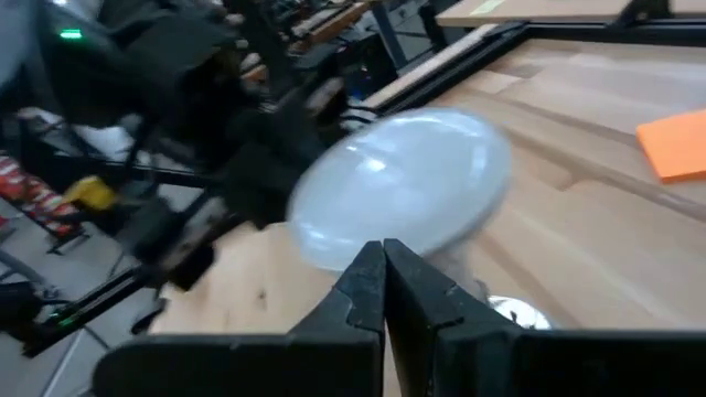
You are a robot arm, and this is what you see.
Give me the direct distance from the surface at 524,108 to the surface at 535,282. A rough figure will do. -> ~26 centimetres
Less than 60 centimetres between the lens and the surface at 324,88? -> Yes
Which is nearer to the camera, would you say: the surface at 617,200 or the surface at 142,267? -> The surface at 142,267
Which is further off, the surface at 535,282 or the surface at 230,78? -> The surface at 535,282
Please give distance of the surface at 141,258 from the surface at 230,78. A rough figure will do. -> ~10 centimetres
Which one is more in the foreground, the surface at 141,258 or the surface at 524,108? -> The surface at 141,258
